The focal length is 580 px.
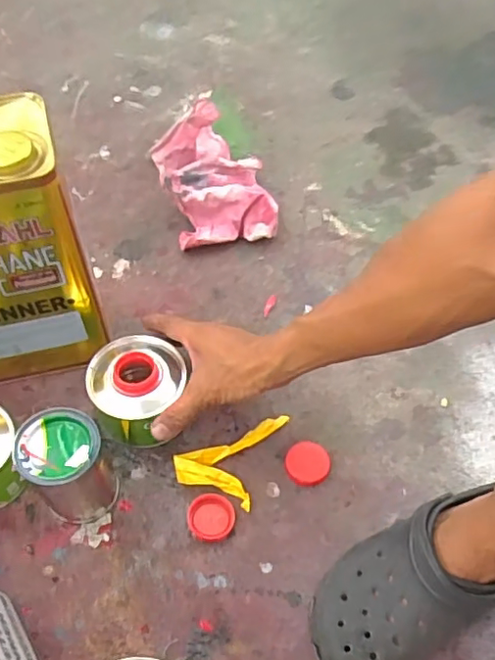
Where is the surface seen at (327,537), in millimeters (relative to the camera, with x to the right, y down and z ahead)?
(80, 210, 543)

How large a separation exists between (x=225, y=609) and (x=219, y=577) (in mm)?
31

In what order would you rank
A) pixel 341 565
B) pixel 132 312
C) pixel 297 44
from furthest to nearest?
pixel 297 44
pixel 132 312
pixel 341 565

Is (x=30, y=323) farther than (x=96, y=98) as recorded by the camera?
No

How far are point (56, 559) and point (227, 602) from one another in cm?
17.2

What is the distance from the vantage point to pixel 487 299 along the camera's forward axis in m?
0.382

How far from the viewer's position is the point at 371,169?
0.880 meters

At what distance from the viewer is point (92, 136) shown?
927mm

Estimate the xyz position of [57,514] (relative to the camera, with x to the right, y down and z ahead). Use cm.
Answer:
(-18.8, 18.7, 54.4)

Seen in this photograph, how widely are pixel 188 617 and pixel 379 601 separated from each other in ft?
0.573

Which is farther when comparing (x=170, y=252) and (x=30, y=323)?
(x=170, y=252)

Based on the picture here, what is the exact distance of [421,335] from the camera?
1.401ft

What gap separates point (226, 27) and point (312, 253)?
50.9 cm

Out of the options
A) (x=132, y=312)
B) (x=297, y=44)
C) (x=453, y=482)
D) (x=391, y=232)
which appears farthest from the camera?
(x=297, y=44)

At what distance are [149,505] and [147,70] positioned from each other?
2.391 feet

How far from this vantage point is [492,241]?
365 millimetres

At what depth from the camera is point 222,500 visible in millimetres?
558

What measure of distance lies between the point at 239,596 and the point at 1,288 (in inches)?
14.26

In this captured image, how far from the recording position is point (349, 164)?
2.890 feet

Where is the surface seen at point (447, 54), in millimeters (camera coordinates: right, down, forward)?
(324, -421, 1052)

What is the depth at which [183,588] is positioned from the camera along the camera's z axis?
1.664 ft

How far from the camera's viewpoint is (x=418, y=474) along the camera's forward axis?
58.7cm

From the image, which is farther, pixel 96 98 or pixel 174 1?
pixel 174 1
